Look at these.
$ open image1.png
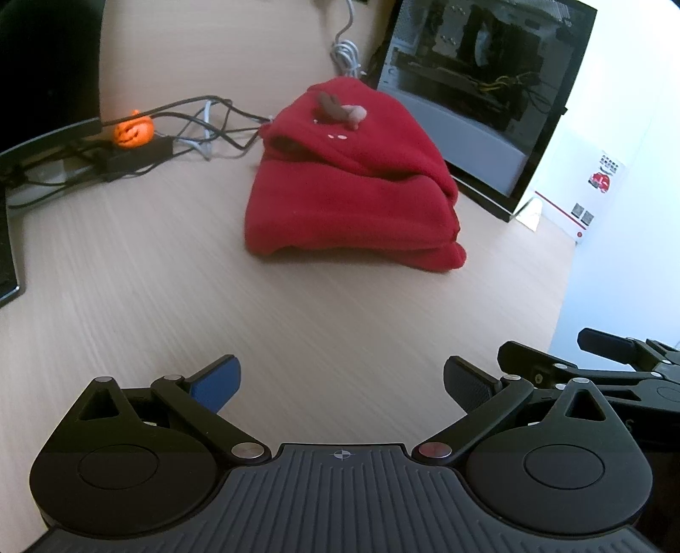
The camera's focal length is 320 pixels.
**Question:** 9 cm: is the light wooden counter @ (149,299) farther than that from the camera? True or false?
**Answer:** True.

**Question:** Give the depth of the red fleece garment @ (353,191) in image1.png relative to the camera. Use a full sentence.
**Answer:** The red fleece garment @ (353,191) in image1.png appears at a camera distance of 27.9 cm.

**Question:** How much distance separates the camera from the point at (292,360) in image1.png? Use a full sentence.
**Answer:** The camera sees the point at (292,360) in image1.png at a depth of 20.7 cm.

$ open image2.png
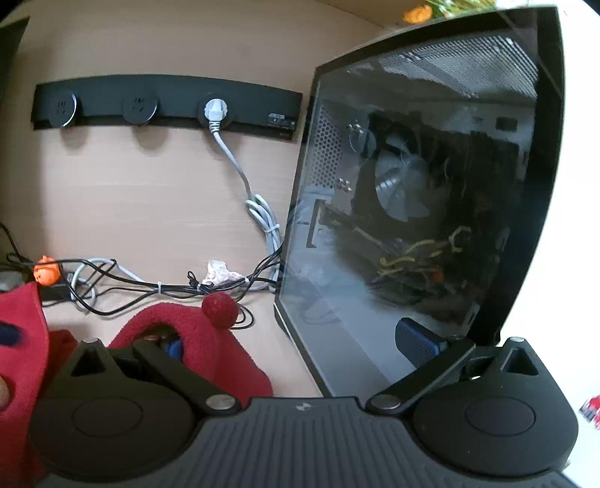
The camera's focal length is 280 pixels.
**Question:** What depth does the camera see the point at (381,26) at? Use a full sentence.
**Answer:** From where the picture was taken, the point at (381,26) is about 38.6 cm away.

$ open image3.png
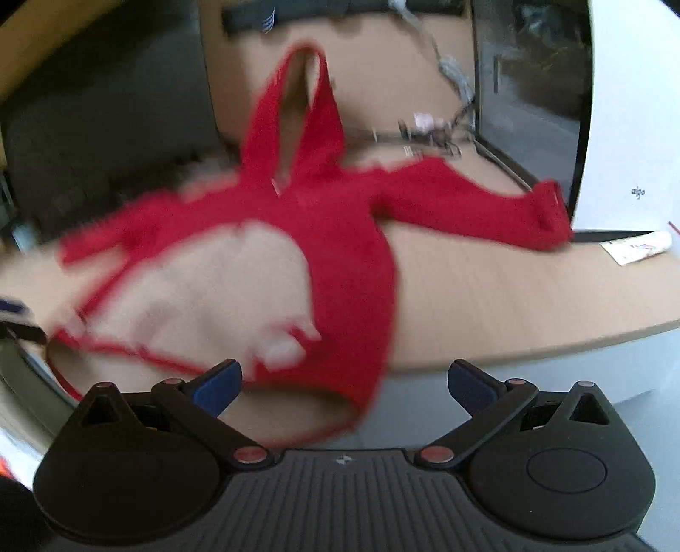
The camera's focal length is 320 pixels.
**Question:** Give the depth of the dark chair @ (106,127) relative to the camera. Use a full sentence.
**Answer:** Along the camera's viewing axis, the dark chair @ (106,127) is 42.4 cm out.

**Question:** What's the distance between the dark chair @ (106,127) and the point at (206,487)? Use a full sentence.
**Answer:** The point at (206,487) lies at a distance from the dark chair @ (106,127) of about 67.4 cm.

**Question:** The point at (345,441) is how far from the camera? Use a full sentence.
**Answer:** The z-distance from the camera to the point at (345,441) is 21.7 cm.

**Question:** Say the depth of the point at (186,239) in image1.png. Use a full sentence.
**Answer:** The camera sees the point at (186,239) in image1.png at a depth of 26.6 cm.

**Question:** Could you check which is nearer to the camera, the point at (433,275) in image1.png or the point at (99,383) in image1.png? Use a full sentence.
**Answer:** Weighing the point at (433,275) in image1.png against the point at (99,383) in image1.png for camera distance, the nearer is the point at (99,383) in image1.png.

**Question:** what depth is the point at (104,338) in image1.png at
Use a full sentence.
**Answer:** The photo places the point at (104,338) in image1.png at a depth of 17.7 cm.

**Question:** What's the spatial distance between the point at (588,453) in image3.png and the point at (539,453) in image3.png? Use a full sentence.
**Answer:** The point at (539,453) in image3.png lies at a distance from the point at (588,453) in image3.png of about 1.4 cm.

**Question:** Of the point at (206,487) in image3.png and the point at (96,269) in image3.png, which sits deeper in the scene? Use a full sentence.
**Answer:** Between the point at (206,487) in image3.png and the point at (96,269) in image3.png, the object deeper in the scene is the point at (96,269) in image3.png.

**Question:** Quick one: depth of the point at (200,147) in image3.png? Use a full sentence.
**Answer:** The distance from the camera to the point at (200,147) in image3.png comes out to 57.8 cm.

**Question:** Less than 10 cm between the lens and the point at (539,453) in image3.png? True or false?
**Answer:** True.

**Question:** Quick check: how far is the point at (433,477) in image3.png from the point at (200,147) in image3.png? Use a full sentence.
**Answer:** The distance of the point at (433,477) in image3.png from the point at (200,147) in image3.png is about 70.4 cm.

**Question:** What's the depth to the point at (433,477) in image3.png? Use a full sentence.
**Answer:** The point at (433,477) in image3.png lies at roughly 4.8 cm from the camera.

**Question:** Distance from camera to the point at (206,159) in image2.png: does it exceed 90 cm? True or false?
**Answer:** False.

